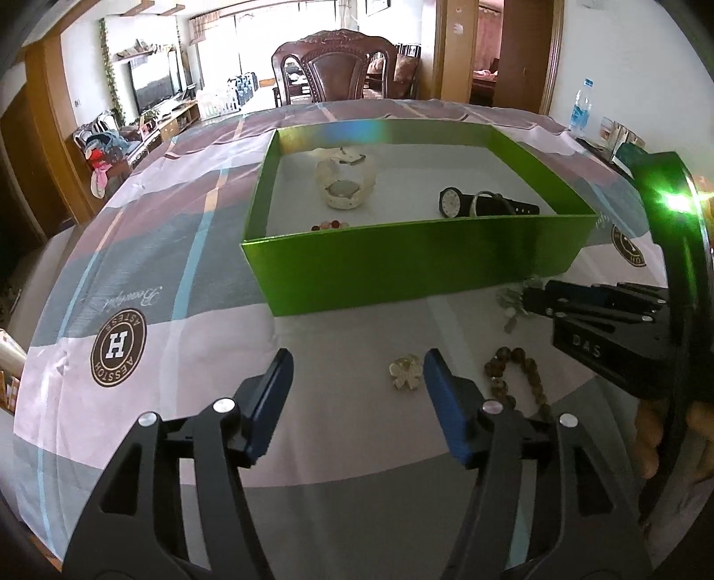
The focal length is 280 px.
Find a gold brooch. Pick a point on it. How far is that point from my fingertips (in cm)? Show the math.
Where the fingertips would meet: at (356, 354), depth: about 13.1 cm
Gold brooch: at (405, 372), depth: about 15.6 cm
Forward = object depth - fingertip depth = 15.6 - 13.1 = 2.5 cm
Right of the fingertips: about 2.9 cm
Down from the fingertips: about 1.8 cm
Total distance = sqrt(forward^2 + right^2 + down^2) = sqrt(2.5^2 + 2.9^2 + 1.8^2) = 4.2 cm
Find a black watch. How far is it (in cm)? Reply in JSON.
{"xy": [450, 203], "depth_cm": 25.1}
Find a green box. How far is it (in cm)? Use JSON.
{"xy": [402, 262], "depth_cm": 16.7}
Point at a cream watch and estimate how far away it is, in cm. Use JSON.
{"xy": [346, 188], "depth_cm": 25.6}
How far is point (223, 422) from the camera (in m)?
0.065
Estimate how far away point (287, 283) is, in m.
0.166
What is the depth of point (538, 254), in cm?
18.4
